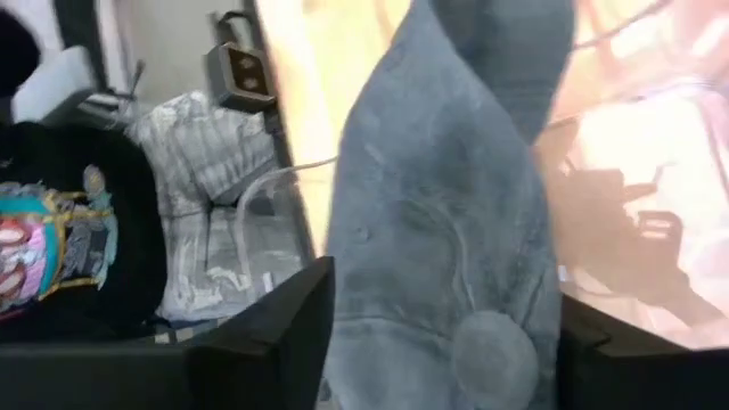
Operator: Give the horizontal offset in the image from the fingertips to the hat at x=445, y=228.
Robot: 1.0 centimeters to the right
